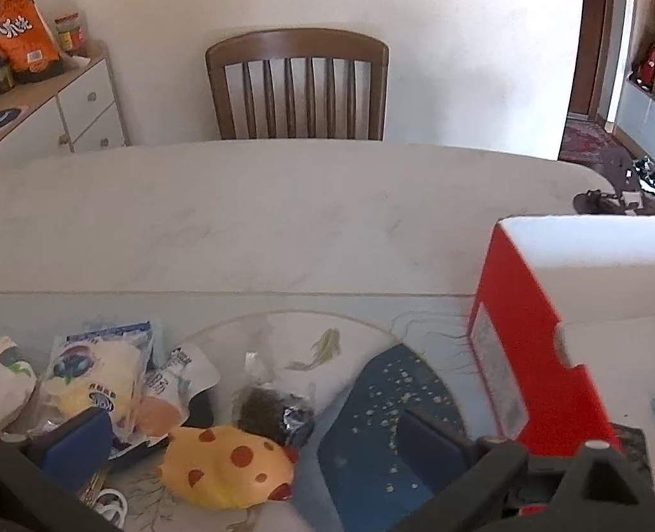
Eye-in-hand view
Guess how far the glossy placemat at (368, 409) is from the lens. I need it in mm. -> 294 mm.
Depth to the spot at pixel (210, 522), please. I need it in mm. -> 232 mm.
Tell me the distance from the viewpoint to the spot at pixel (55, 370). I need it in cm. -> 25.8 cm.
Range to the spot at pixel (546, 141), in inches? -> 46.3 in.
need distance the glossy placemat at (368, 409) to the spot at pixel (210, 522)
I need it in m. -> 0.122 m.
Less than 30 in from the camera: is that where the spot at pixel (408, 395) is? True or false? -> True.
